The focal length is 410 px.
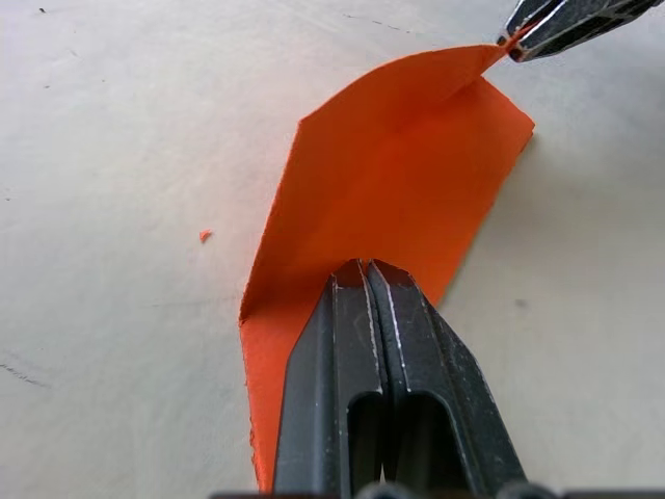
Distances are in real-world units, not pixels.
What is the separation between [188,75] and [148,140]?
3.1cm

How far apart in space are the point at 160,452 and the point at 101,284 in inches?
1.60

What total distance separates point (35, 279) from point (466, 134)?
12.7 cm

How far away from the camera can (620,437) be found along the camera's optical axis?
0.323ft

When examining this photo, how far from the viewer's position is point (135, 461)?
0.260 ft

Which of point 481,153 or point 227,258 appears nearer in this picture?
point 227,258

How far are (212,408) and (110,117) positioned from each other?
92 mm

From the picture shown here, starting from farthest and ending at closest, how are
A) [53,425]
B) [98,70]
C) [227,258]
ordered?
1. [98,70]
2. [227,258]
3. [53,425]

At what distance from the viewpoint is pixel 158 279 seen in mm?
97

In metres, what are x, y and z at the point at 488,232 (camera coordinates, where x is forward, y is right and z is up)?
(0.123, 0.047, 0.005)

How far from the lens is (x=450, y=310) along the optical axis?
108mm

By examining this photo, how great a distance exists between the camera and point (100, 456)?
7.9cm

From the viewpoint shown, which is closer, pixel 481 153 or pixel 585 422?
pixel 585 422

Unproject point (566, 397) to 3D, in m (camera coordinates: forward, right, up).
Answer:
(0.101, 0.059, -0.037)

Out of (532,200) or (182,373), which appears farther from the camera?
(532,200)

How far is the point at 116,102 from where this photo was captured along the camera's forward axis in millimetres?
126

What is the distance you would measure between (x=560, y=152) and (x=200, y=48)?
0.13 meters

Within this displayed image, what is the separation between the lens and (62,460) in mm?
79

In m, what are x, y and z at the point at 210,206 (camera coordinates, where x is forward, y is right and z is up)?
(0.110, -0.033, 0.011)

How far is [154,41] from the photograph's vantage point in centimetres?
14.1

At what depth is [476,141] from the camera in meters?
0.13

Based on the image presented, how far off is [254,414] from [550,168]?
0.412ft

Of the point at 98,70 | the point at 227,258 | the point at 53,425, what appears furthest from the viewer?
the point at 98,70
